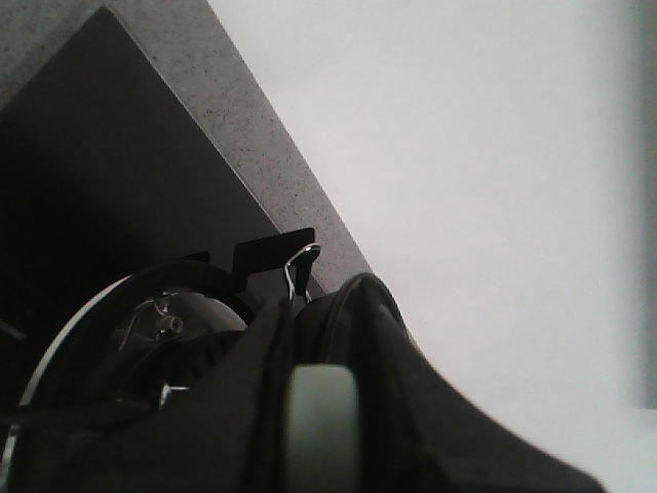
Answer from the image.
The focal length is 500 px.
[INFO] distance from camera to pixel (9,147) (meters): 0.20
[INFO] estimated depth of pixel (349,422) (meters): 0.09
[INFO] d_depth(pixel (580,254), pixel (37,411)) (meters): 0.35
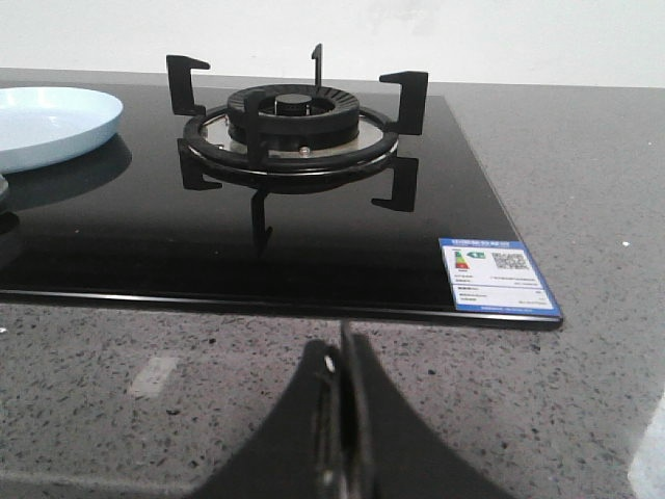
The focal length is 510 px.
[INFO] distance from camera to pixel (277,462) (meters): 0.07
[INFO] estimated depth of pixel (246,308) (meters): 0.24
[INFO] d_depth(pixel (374,51), pixel (355,454)) (meters): 0.59
